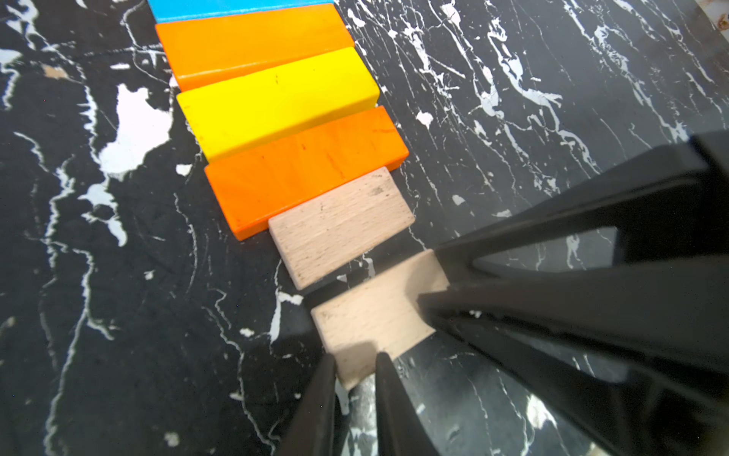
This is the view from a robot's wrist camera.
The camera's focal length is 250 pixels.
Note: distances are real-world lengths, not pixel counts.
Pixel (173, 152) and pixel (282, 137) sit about 5cm from each other.
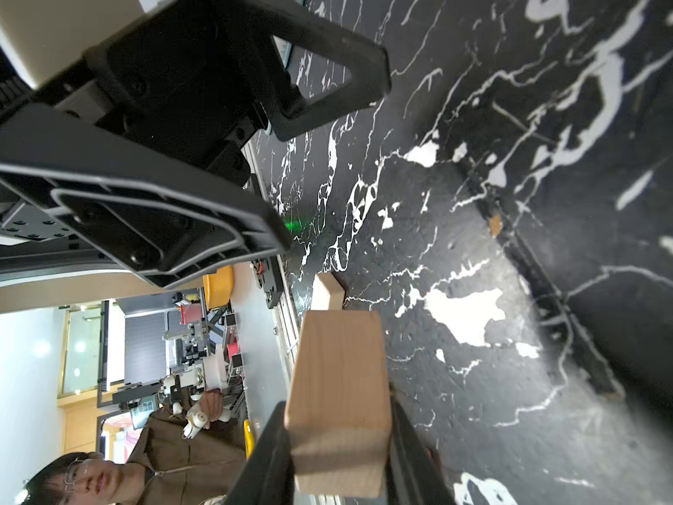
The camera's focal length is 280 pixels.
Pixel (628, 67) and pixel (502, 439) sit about 13cm from each other.
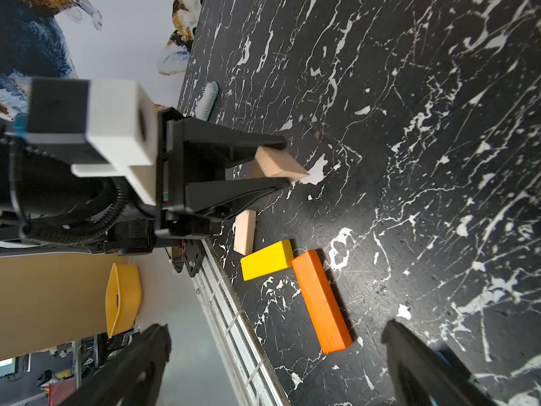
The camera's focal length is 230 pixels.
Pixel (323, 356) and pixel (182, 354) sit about 40cm from each other.
